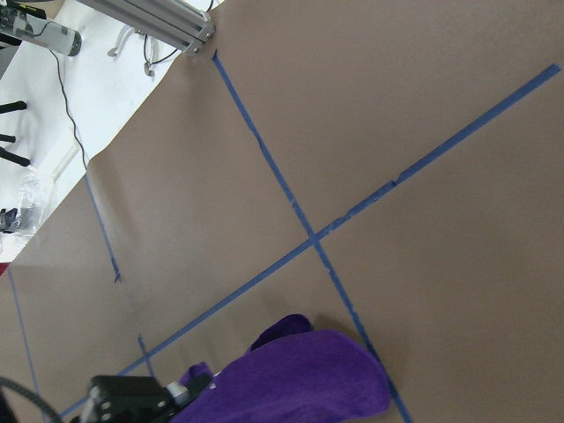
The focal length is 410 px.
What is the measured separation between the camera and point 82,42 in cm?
106.7

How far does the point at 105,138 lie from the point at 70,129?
170 mm

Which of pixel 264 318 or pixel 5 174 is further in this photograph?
pixel 5 174

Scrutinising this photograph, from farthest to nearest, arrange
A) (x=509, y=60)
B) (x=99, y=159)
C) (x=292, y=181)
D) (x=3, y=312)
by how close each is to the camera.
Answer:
(x=3, y=312) → (x=99, y=159) → (x=292, y=181) → (x=509, y=60)

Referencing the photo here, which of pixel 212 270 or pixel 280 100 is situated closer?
pixel 280 100

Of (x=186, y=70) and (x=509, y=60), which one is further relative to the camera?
(x=186, y=70)

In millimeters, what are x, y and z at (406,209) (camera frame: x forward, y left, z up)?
(476, -144, 1)

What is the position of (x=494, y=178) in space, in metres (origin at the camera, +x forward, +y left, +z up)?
(0.425, -0.221, 0.033)

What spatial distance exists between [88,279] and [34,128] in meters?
0.619

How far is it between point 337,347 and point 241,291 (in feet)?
0.619

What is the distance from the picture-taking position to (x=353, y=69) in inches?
20.49

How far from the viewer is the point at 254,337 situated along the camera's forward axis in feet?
1.947

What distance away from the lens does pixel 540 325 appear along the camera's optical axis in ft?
1.301

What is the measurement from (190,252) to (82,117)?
2.000 feet

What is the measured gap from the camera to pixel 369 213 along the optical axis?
50.1cm

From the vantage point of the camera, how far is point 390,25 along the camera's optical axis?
49.5cm

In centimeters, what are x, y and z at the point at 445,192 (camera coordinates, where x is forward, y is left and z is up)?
(45.2, -18.0, 2.0)

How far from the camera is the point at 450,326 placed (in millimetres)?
443

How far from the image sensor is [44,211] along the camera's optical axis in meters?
1.121

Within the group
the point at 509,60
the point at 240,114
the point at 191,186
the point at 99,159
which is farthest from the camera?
the point at 99,159

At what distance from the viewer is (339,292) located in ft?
1.707

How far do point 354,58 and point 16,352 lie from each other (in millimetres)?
1044

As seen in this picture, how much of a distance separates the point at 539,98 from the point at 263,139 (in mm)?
345
